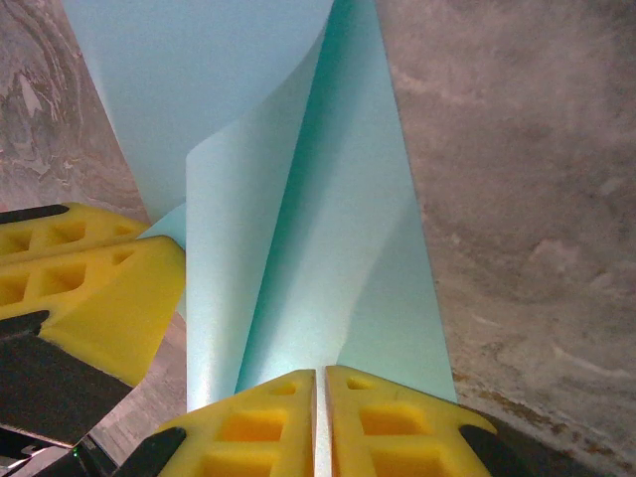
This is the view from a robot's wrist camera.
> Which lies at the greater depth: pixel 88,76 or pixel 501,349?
It would be pixel 88,76.
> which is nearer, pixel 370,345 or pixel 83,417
Pixel 370,345, I think.
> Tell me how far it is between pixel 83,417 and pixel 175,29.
Around 0.106 m, point to point.
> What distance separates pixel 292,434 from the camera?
That's 0.062 m.
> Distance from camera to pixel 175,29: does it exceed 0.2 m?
no
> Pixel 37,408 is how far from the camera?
0.099 m.
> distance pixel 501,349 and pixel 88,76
0.143 m or so.
